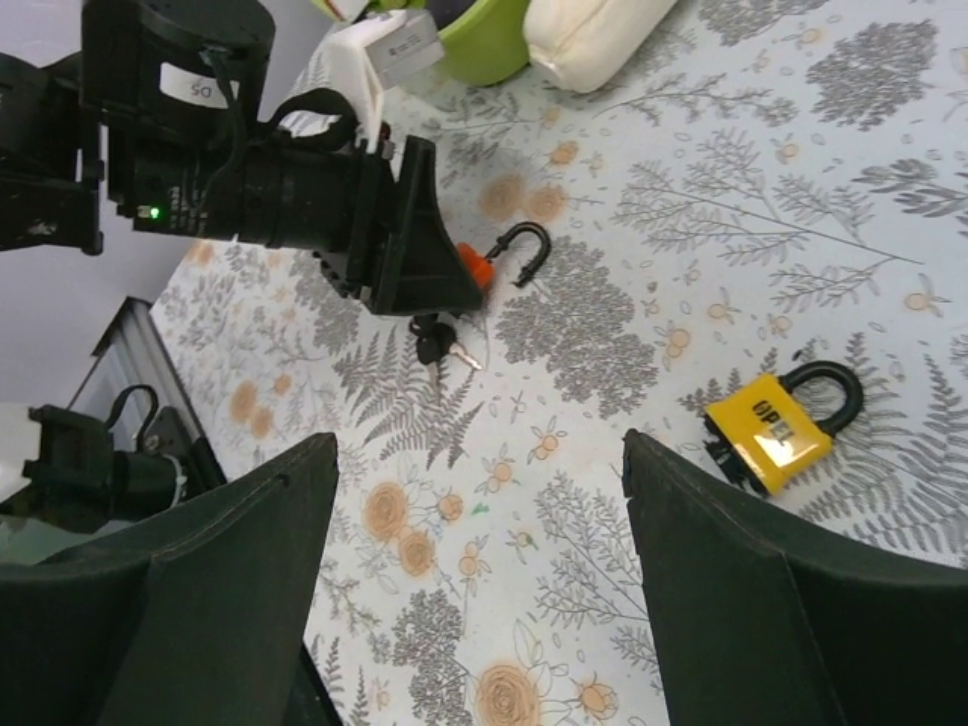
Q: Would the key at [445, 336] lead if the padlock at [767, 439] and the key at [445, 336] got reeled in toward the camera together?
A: no
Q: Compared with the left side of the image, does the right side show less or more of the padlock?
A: more
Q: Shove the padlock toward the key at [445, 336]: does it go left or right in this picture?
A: left
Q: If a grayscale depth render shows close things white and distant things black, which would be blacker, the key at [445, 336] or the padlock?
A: the key
